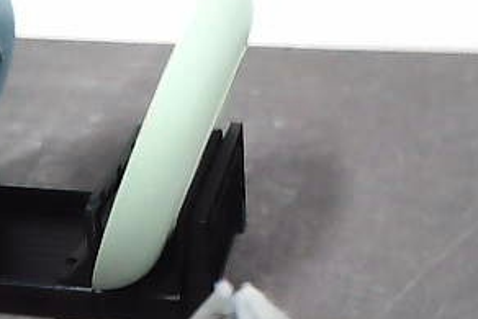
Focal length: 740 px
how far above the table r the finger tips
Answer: approx. 198 millimeters
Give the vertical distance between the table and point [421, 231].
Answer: approx. 0 millimeters
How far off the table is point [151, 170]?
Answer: approx. 124 millimeters
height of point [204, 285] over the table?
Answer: approx. 31 millimeters
